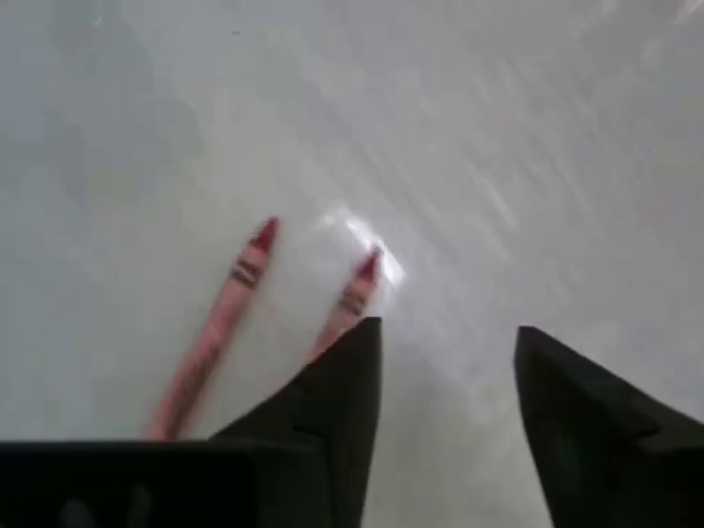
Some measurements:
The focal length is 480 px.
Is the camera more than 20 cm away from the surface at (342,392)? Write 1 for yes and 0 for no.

0

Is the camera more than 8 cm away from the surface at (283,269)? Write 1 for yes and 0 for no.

1

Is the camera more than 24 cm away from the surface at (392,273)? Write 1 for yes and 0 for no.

0

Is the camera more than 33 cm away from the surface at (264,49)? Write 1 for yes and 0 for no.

0

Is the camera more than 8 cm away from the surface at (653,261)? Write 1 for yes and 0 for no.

1

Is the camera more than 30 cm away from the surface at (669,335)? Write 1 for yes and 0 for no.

0

